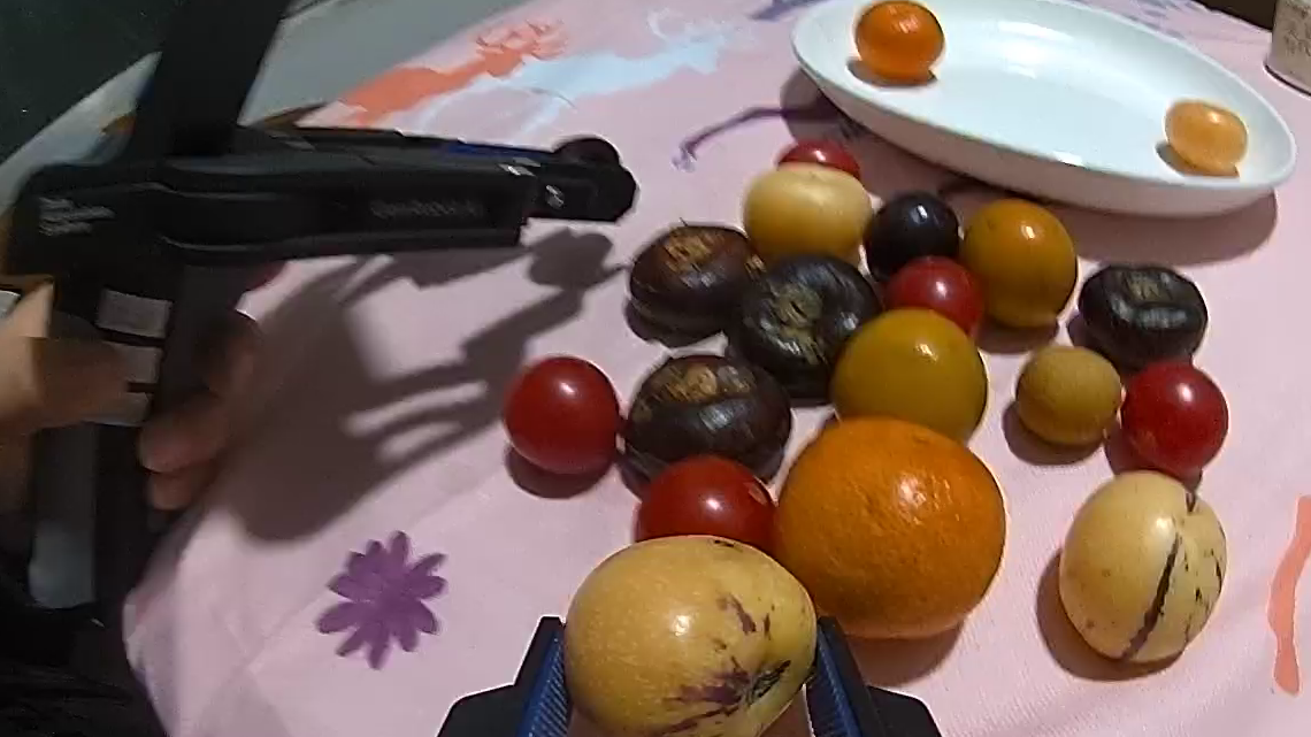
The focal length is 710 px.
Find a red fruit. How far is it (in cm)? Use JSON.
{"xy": [562, 414], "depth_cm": 16.6}
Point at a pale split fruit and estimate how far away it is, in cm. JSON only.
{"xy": [690, 637], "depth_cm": 9.8}
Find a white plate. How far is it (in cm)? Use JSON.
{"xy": [1048, 97], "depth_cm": 30.0}
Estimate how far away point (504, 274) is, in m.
0.246
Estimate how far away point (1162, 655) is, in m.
0.122
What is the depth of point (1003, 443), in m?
0.175
